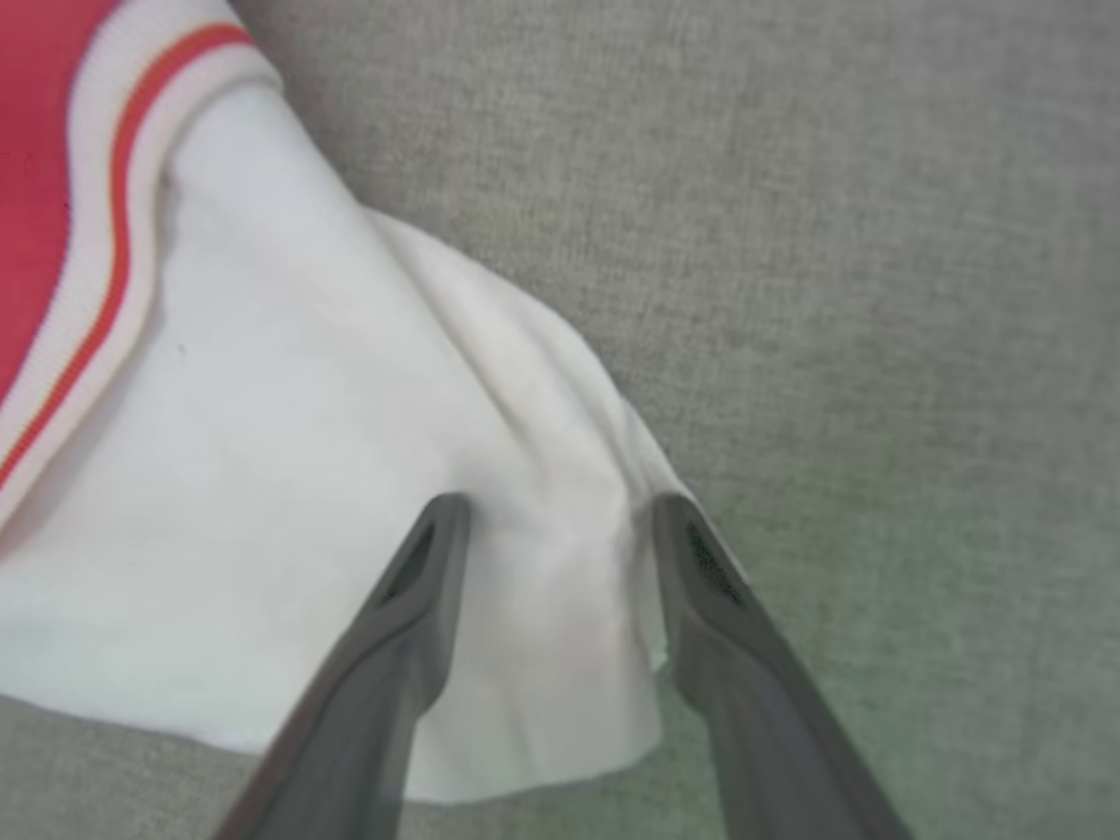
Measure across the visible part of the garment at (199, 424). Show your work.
Actual size ~ 10.9 cm
Endpoints: (127, 723), (279, 96)
Size in pixels = sqrt((279 - 127)**2 + (723 - 96)**2) = 645 px
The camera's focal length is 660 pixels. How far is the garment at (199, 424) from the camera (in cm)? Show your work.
Distance = focal length * actual size / size in pixels = 660 * 10.9 / 645 = 11.2 cm
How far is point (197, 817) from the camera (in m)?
0.113
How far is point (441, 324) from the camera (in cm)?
10.3
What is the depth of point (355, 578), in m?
0.108
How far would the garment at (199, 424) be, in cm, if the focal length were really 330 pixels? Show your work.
Distance = focal length * actual size / size in pixels = 330 * 10.9 / 645 = 5.6 cm
